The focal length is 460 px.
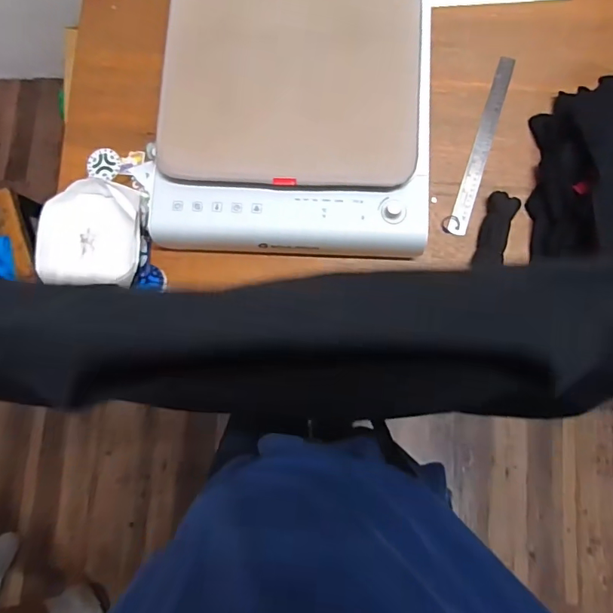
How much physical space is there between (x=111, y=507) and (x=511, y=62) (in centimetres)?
164.8

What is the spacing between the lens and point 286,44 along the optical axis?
26.82 inches

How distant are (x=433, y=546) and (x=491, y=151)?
23.84 inches

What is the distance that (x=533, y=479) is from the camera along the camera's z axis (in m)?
1.464

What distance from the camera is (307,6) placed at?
26.40 inches

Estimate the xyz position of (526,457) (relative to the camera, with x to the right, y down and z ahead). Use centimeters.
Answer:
(69.9, 46.6, 146.5)

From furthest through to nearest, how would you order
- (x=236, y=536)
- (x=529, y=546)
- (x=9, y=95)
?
(x=9, y=95) > (x=529, y=546) > (x=236, y=536)

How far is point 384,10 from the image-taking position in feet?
2.161

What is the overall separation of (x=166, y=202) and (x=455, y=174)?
1.541 ft

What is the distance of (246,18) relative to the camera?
0.677m

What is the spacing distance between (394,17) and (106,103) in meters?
0.500

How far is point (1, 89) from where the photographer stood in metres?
1.739

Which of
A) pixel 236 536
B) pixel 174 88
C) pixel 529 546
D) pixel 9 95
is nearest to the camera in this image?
pixel 236 536

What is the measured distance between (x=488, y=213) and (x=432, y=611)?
1.895 feet

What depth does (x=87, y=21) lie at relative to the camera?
805 millimetres

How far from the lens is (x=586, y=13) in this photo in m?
0.706

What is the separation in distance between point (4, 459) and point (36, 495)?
0.525 ft

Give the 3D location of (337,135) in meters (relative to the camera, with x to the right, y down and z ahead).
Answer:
(0.050, -0.267, 0.688)

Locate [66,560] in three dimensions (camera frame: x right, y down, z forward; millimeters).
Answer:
(-739, 778, 1542)

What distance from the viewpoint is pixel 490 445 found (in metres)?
1.467

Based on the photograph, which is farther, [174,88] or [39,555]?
[39,555]

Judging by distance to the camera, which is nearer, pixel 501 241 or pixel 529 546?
pixel 501 241

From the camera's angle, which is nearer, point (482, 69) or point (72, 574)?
point (482, 69)
